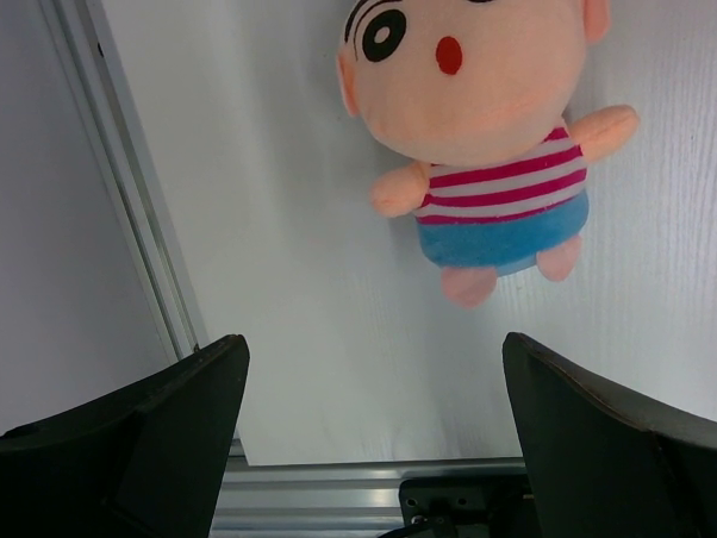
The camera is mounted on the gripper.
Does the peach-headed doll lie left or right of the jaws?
Relative to the gripper, the peach-headed doll is on the right.
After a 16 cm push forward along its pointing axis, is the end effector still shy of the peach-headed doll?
No
